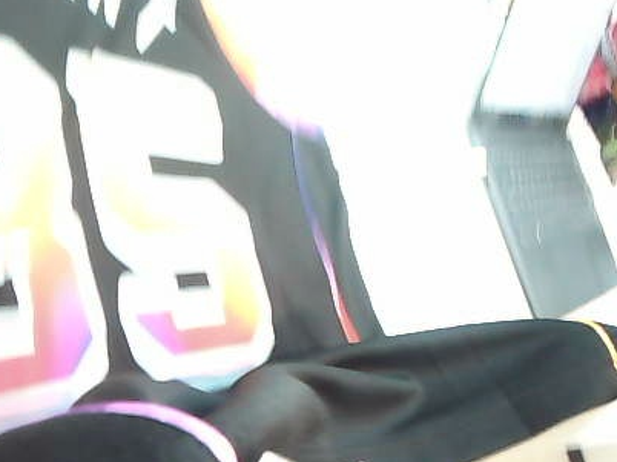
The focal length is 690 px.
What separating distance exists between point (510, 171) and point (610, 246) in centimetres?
28.2

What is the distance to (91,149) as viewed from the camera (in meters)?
0.363

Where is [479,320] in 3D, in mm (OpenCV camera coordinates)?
(154, 81, 639)

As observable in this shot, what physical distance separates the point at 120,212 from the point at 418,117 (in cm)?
37.6

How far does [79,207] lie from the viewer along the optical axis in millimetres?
346

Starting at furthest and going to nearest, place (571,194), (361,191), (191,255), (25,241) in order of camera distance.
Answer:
1. (571,194)
2. (361,191)
3. (191,255)
4. (25,241)

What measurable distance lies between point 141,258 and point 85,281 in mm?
39

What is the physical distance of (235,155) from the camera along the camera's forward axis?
0.450 m

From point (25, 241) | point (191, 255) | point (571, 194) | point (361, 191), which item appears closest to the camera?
point (25, 241)

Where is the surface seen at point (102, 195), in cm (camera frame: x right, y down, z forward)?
(-10.8, -1.9, 36.0)

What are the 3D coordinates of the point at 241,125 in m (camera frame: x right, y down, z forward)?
(-0.044, -0.070, 0.463)

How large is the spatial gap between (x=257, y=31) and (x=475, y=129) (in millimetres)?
330

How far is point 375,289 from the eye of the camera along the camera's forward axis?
0.527 meters

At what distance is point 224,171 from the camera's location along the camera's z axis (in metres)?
0.438

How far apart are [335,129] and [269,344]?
20.3 centimetres

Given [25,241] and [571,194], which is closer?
[25,241]

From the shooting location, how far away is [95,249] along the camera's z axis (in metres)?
0.346

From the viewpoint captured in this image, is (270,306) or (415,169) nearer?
(270,306)

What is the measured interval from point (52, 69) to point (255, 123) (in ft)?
0.497

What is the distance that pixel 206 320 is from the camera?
38.8 cm

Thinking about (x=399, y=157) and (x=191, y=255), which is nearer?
(x=191, y=255)

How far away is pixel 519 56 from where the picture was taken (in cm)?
78.4

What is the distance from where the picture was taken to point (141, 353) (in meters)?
0.348
